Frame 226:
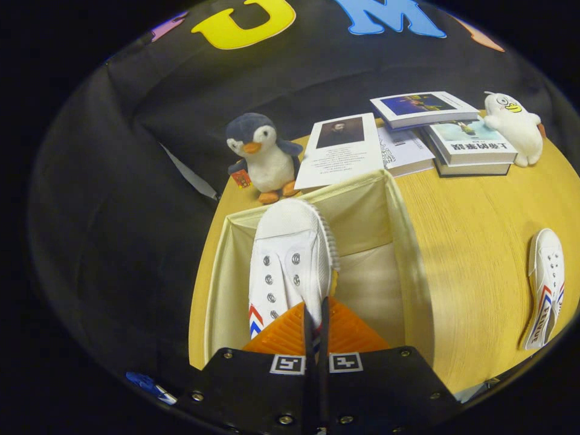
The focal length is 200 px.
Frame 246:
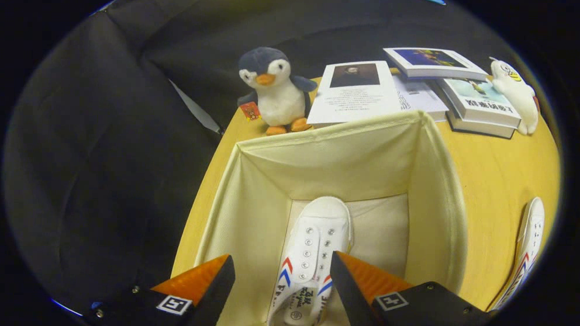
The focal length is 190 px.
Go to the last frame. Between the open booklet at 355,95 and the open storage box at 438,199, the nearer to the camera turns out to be the open storage box.
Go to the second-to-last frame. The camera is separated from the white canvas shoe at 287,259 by 149 millimeters.
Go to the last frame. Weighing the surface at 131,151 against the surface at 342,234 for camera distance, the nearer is the surface at 342,234.
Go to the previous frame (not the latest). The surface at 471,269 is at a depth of 189 millimeters.
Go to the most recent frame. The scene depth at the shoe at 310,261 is 213 millimeters.
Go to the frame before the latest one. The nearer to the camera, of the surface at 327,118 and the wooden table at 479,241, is the wooden table at 479,241.
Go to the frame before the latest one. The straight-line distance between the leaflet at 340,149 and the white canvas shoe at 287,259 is 316 millimeters.
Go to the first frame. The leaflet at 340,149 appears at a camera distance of 373 millimeters.
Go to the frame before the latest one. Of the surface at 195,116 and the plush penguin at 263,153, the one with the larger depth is the surface at 195,116.
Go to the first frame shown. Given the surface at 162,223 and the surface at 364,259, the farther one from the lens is the surface at 162,223.
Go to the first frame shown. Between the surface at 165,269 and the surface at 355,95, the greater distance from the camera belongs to the surface at 165,269.
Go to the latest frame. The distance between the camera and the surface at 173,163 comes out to 742 millimeters.
